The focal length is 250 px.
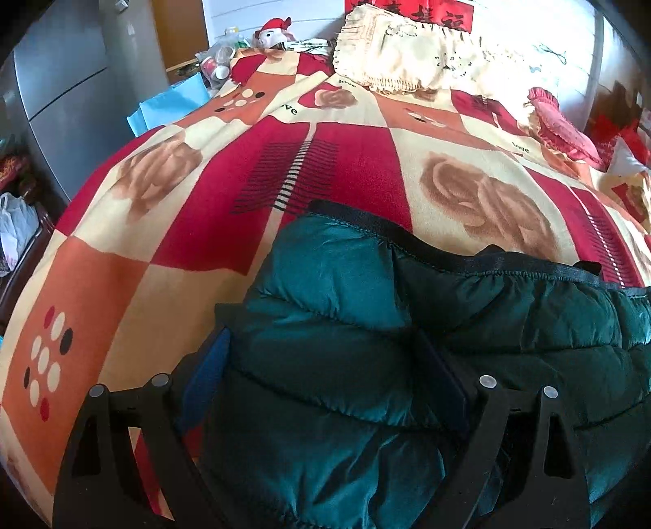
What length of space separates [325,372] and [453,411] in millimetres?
54

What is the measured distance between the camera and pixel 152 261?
212mm

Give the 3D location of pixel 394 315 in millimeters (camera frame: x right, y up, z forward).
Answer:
(34, -23, 114)

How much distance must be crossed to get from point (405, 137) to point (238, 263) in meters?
0.310

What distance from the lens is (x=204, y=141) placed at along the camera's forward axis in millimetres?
352

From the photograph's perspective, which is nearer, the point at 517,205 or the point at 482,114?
the point at 517,205

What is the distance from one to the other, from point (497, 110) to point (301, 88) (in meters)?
0.585

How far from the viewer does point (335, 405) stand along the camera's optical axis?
0.092 metres

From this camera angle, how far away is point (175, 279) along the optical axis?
19.8 centimetres

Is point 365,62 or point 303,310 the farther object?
point 365,62

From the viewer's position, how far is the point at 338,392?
3.71 inches

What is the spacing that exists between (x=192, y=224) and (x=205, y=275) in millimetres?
76

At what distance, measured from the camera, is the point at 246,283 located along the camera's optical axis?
18.7 cm

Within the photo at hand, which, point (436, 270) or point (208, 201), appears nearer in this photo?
point (436, 270)

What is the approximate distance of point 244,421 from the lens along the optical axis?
0.088 metres

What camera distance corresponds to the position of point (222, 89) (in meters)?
0.559

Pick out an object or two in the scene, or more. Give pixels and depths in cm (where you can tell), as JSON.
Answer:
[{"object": "small plush toy", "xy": [272, 34]}, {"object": "grey cabinet", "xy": [61, 81]}, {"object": "cream fringed pillow", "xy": [407, 53]}, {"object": "red cushion", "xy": [565, 130]}, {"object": "blanket", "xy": [346, 171], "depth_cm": 27.7}, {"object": "teal quilted jacket", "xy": [358, 325], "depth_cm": 11.4}]

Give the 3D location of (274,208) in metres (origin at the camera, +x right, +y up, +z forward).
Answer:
(-0.046, 0.055, 0.233)
